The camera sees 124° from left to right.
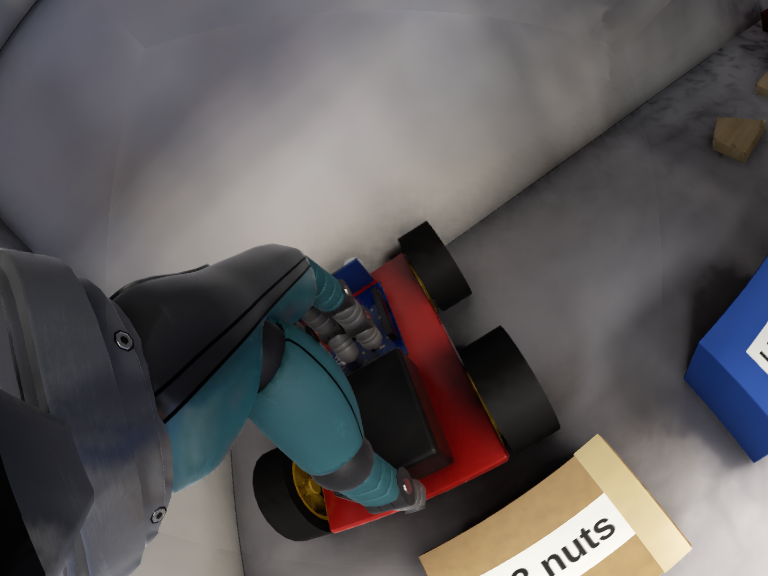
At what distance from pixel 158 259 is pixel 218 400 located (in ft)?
0.793

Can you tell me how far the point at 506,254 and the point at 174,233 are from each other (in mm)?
268

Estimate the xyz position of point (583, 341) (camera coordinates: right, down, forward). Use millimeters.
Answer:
(127, 34, 200)

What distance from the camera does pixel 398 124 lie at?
0.251 metres

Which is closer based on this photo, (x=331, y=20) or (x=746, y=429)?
(x=746, y=429)

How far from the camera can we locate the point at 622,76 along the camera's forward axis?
276mm

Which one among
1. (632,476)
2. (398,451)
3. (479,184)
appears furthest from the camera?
(479,184)

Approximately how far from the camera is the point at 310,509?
17.4 centimetres

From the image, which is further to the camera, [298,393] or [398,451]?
[398,451]

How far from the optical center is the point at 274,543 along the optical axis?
0.212m

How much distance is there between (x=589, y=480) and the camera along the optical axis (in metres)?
0.116

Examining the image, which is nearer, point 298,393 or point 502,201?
point 298,393

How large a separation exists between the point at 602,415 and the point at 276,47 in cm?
30.6

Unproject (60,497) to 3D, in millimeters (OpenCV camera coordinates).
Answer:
(-23, 15, 14)

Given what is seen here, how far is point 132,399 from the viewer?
42mm

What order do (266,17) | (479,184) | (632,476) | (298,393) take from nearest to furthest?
(298,393)
(632,476)
(266,17)
(479,184)

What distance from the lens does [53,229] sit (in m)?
0.195

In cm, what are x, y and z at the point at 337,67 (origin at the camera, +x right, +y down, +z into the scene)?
(-3.2, -15.4, 21.3)

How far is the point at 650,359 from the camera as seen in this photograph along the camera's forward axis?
16.7 cm

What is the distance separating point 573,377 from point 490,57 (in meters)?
0.248

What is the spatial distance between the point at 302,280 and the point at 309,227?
0.166m

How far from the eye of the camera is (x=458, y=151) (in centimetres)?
27.8

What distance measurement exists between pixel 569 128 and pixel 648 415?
27.6 centimetres
